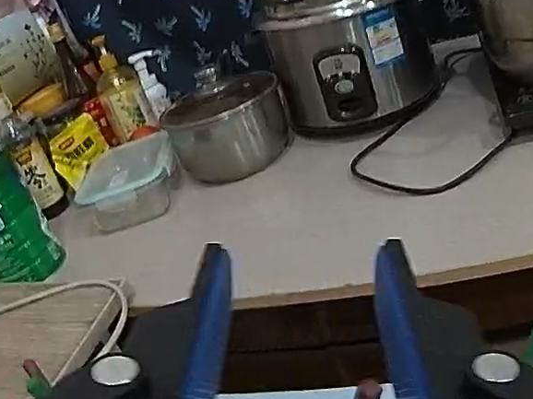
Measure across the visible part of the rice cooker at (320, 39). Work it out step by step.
Physical size ≈ 22.1 cm
Endpoints: (267, 51), (419, 19)
Size in pixels = √((419 - 267)² + (51 - 19)²) = 155 px
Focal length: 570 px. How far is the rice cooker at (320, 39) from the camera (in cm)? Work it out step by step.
Distance = focal length × physical size / size in pixels = 570 × 22.1 / 155 = 81.3 cm
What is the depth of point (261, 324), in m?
0.605
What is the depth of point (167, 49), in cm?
118.0
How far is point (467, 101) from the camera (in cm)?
81.5
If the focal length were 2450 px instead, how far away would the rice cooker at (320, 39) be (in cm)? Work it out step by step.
Distance = focal length × physical size / size in pixels = 2450 × 22.1 / 155 = 349.3 cm
